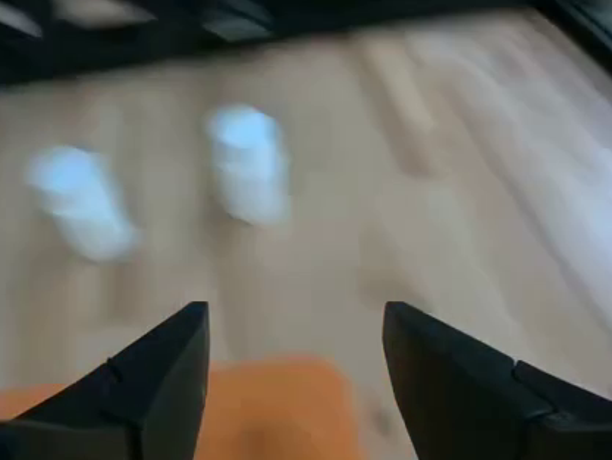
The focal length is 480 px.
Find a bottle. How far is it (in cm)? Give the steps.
Pixel: (77, 187)
Opposite edges: (53, 149), (115, 256)
Span in the image = √((115 - 53)² + (256 - 149)²) = 124 px
Physical span ≈ 8.0 cm
Distance from the camera = focal length · physical span / span in the image = 480 · 8.0 / 124 = 31.0 cm
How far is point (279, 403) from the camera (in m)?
0.26
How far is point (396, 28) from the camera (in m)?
0.48
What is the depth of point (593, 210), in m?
0.33
